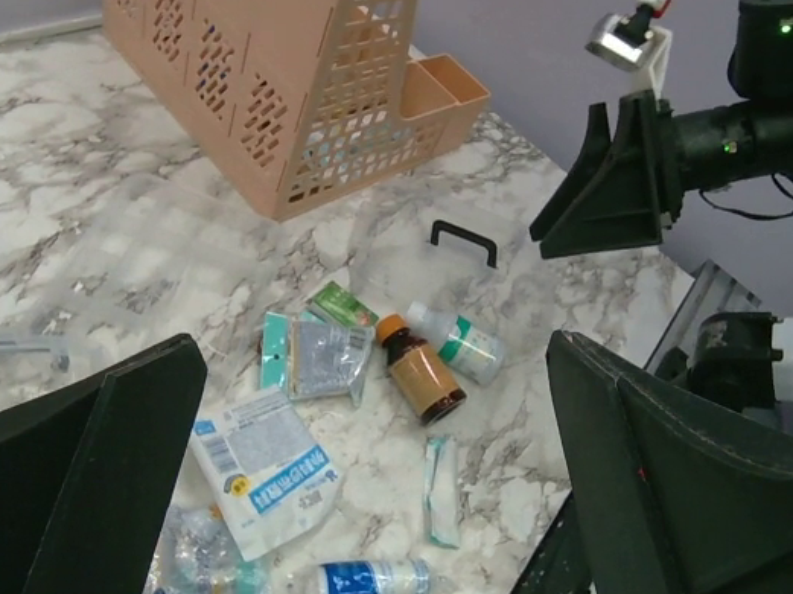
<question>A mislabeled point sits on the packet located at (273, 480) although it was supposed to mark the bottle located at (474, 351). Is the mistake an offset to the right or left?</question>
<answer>Left.</answer>
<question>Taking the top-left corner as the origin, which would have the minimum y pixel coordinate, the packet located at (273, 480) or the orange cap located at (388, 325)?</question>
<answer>The orange cap.</answer>
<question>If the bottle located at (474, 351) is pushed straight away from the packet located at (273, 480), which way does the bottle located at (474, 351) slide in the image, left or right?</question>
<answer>Right.</answer>
